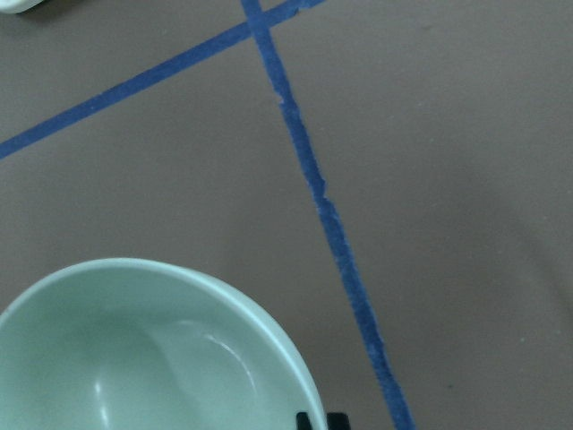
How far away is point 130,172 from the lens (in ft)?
0.81

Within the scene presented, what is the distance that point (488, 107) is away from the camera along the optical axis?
0.660 ft

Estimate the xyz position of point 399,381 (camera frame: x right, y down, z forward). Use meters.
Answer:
(0.056, 0.084, 0.207)

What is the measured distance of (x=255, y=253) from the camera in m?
0.23

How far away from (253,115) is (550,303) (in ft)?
0.57

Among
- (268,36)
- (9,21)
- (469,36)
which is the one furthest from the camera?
(9,21)

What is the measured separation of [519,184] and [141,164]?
203mm

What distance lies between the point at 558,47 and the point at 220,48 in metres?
0.17

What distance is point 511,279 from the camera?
0.644 ft

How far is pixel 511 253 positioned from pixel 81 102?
0.26m

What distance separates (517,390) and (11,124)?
0.33 meters

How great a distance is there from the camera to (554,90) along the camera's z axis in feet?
0.64

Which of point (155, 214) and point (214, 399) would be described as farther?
point (155, 214)

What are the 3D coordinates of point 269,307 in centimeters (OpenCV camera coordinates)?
(-1.0, 5.1, 22.4)

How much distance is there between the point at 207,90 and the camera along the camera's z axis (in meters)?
0.24

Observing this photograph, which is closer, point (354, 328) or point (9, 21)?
point (354, 328)

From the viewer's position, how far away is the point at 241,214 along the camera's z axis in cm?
23.0

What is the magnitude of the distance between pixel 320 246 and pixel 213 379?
0.08 m

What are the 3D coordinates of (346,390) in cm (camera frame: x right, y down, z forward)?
(3.0, 9.1, 21.3)

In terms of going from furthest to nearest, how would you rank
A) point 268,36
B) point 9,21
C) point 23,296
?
point 9,21, point 268,36, point 23,296

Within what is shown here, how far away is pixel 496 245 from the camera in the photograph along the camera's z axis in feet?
0.65

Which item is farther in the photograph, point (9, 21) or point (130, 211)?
point (9, 21)

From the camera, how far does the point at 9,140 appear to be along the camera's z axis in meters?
0.27
